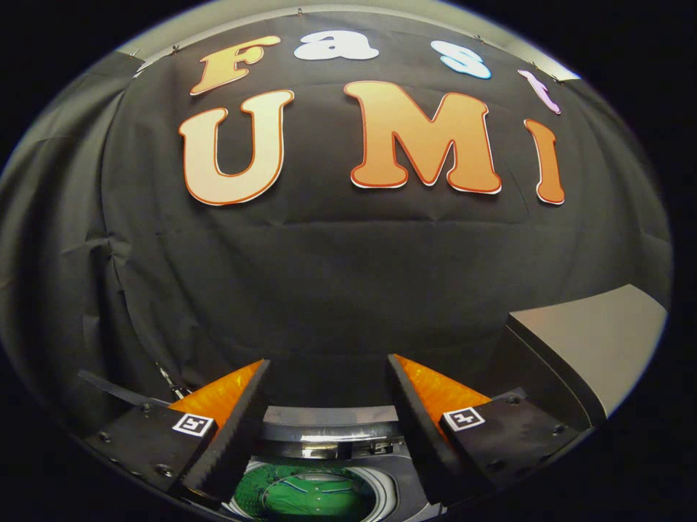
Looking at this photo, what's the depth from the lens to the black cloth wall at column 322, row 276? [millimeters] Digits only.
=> 527
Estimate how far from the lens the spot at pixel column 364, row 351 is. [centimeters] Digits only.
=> 57.5
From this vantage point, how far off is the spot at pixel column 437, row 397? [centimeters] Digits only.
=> 9.0
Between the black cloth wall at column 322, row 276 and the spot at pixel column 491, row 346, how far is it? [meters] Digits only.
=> 0.574
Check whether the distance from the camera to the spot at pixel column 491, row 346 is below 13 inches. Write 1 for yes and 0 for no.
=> 0
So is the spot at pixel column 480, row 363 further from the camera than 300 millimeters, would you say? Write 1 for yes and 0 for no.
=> 1
